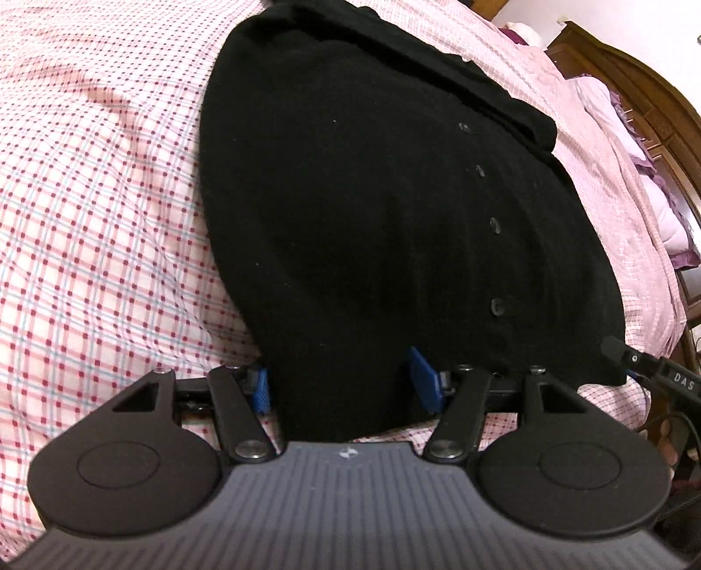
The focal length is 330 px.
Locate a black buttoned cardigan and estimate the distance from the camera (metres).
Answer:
(373,211), 0.165 metres

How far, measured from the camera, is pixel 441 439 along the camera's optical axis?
6.4cm

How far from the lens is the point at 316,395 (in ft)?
0.42

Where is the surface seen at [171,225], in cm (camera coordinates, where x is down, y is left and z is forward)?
(-2.3, 7.8, 12.6)

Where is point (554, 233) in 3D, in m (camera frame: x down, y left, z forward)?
(-0.045, -0.198, 0.277)

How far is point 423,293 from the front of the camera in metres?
0.17

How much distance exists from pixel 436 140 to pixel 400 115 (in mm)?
34

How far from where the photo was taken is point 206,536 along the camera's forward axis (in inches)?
1.42

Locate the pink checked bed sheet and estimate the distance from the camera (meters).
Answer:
[97, 219], 0.104 meters

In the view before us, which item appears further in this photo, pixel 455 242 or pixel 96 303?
pixel 455 242

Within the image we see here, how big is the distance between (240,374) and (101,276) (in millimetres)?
69

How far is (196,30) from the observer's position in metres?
0.16

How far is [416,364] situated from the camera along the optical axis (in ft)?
0.43

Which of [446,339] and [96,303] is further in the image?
[446,339]

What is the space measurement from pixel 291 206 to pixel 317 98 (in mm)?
89

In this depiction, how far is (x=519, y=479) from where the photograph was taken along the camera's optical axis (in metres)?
0.05

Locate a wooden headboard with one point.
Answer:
(649, 88)

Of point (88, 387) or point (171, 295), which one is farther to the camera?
point (171, 295)

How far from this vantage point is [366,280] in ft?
0.51

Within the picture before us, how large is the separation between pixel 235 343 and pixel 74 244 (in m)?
0.08
